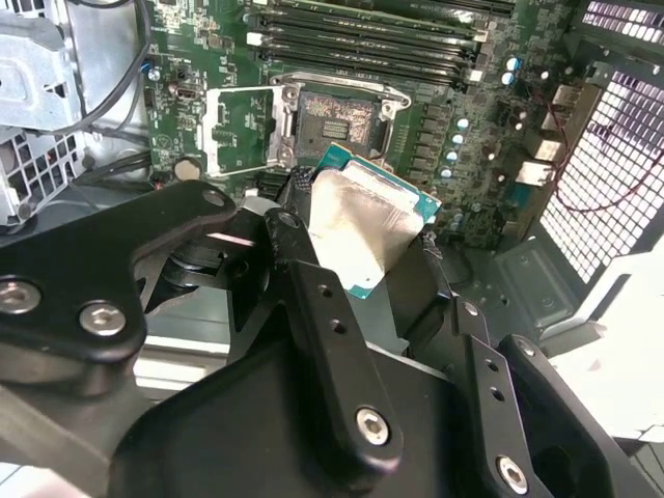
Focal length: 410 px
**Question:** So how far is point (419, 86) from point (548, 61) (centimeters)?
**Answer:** 8.8 cm

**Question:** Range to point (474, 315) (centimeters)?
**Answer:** 11.5 cm

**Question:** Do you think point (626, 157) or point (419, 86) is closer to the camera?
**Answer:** point (626, 157)

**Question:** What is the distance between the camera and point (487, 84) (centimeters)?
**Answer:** 29.1 cm

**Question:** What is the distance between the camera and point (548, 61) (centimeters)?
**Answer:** 28.1 cm

